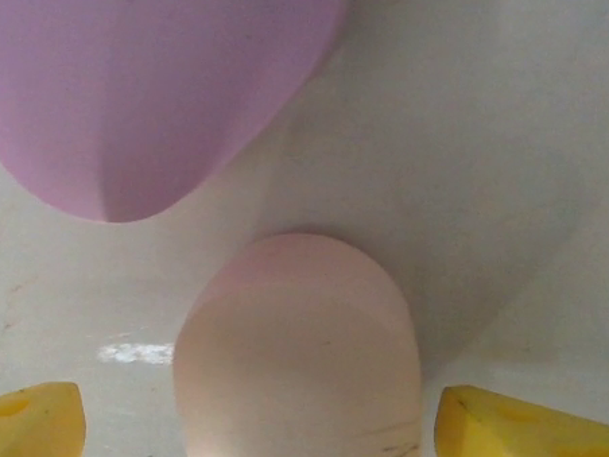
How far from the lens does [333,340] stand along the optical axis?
7.9 centimetres

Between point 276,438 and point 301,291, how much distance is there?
2.6cm

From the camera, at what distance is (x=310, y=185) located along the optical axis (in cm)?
9.5

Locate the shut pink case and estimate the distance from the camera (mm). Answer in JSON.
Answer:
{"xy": [295, 395], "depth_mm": 82}

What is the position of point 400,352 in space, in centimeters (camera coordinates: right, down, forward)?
(1.4, 1.8, 8.0)

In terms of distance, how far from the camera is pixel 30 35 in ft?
0.210

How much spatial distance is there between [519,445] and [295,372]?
0.103 ft

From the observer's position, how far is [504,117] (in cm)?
8.7

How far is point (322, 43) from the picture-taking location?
0.061m

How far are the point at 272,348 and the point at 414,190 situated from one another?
36 mm

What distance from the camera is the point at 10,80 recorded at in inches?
2.65

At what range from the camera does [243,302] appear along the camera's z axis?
0.080m

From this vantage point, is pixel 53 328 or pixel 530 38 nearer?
pixel 530 38

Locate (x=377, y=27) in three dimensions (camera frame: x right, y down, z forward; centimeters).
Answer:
(1.1, -3.1, 8.3)

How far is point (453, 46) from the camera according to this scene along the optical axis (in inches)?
3.28

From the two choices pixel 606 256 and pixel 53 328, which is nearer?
pixel 606 256

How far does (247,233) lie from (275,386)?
0.031 metres

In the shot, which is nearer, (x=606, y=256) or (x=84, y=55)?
(x=84, y=55)
